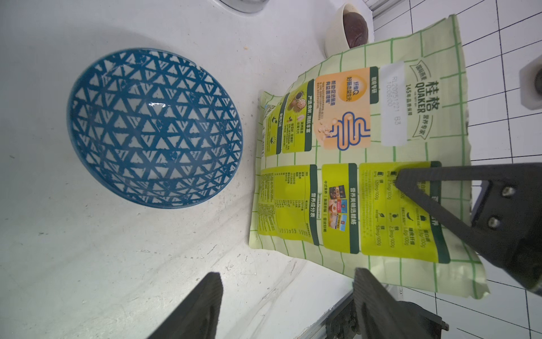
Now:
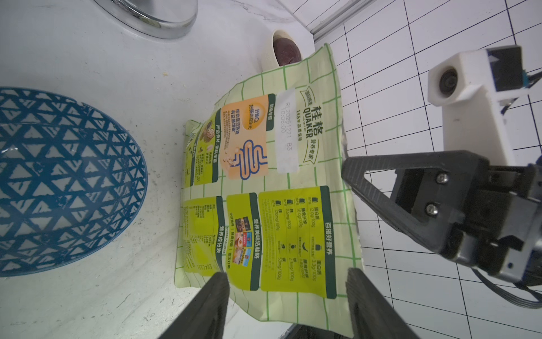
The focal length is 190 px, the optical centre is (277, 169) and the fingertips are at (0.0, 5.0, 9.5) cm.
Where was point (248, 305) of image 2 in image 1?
[344, 267]
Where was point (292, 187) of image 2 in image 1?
[397, 160]
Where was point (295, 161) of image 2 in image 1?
[403, 135]
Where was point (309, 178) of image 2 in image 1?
[418, 152]
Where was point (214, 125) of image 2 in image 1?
[306, 95]
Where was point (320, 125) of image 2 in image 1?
[436, 100]
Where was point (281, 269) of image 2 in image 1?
[380, 236]
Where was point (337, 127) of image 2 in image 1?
[461, 104]
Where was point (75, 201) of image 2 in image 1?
[183, 157]
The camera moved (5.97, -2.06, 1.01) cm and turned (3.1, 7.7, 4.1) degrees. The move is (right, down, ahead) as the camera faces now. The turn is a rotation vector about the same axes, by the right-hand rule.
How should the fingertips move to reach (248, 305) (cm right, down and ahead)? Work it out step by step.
Same point in image 1: (344, 267)
Lens distortion: small
Corrected for the turn = (344, 267) rotated by (-3.1, -7.7, -4.1) degrees = (325, 272)
Disparity in x = 325 - 248 = 77 px
Pixels from centre = 325 - 277 = 48 px
Depth = (focal length × move right - pixels from centre × move ahead) / disparity = (190 × 5.97 - 48 × 1.01) / 77 = (1134.3 - 48.48) / 77 = 1085.82 / 77 = 14.1 cm
Right of the camera ≈ -2.1 cm
Down from the camera ≈ 9.5 cm
From the fingertips = (right, down, depth) - fingertips = (-2.1, 9.5, 14.1) - (0.0, 5.0, 9.5) = (-2.1, 4.5, 4.6) cm
Between the fingers? no
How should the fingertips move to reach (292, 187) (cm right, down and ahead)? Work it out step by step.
Same point in image 1: (397, 160)
Lens distortion: small
Corrected for the turn = (397, 160) rotated by (-3.1, -7.7, -4.1) degrees = (363, 163)
Disparity in x = 363 - 292 = 71 px
Pixels from centre = 363 - 277 = 86 px
Depth = (focal length × move right - pixels from centre × move ahead) / disparity = (190 × 5.97 - 86 × 1.01) / 71 = (1134.3 - 86.86) / 71 = 1047.44 / 71 = 14.8 cm
Right of the camera = (x - centre x) × depth / focal length = (292 - 277) × 14.8 / 190 = 1.2 cm
Down from the camera = (y - centre y) × depth / focal length = (187 - 169) × 14.8 / 190 = 1.4 cm
From the fingertips = (right, down, depth) - fingertips = (1.2, 1.4, 14.8) - (0.0, 5.0, 9.5) = (1.2, -3.6, 5.3) cm
Between the fingers? no
